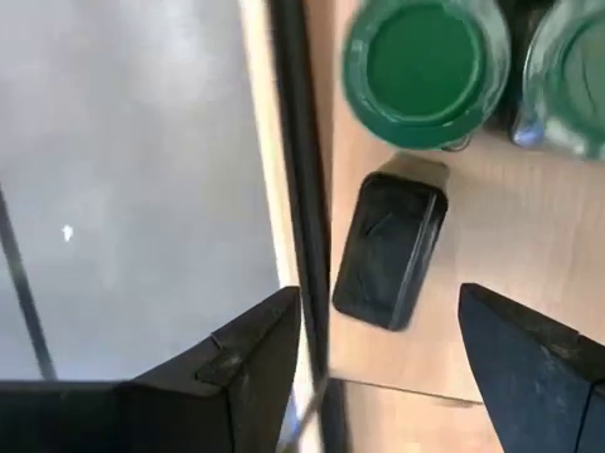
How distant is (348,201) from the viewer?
22.6 centimetres

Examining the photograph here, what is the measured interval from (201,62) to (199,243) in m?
0.135

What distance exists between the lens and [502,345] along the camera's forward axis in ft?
0.255

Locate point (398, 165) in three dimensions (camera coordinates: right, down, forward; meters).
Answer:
(0.051, -0.032, 0.211)

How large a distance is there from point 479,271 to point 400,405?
14.2cm

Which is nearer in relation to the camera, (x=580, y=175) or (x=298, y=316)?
(x=298, y=316)

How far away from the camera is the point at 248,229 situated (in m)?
0.311

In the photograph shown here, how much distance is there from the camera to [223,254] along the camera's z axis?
326 millimetres

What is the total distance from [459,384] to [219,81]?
25.2cm

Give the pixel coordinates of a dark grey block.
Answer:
[391,247]

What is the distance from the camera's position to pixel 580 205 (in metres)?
0.187

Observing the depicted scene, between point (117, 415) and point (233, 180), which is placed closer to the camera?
point (117, 415)

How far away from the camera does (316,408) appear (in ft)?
0.994

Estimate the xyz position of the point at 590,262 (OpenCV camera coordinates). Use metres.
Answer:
(0.146, 0.018, 0.192)

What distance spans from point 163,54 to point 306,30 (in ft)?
0.419

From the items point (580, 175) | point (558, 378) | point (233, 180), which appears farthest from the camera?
point (233, 180)

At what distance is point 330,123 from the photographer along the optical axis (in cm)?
23.0

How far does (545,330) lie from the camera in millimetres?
71
